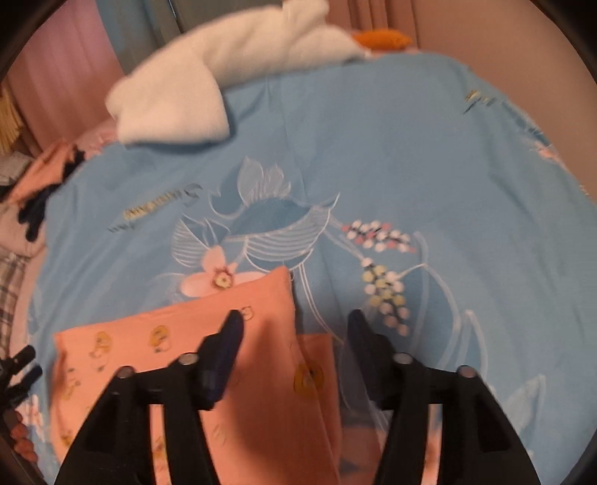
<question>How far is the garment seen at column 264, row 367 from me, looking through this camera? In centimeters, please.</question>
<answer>14.0 centimeters.</answer>
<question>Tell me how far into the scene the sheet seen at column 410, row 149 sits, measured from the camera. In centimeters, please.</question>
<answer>22.2 centimeters.</answer>
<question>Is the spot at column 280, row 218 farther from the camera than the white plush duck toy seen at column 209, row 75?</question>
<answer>Nope.</answer>
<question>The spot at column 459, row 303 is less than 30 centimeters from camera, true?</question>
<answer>Yep.</answer>
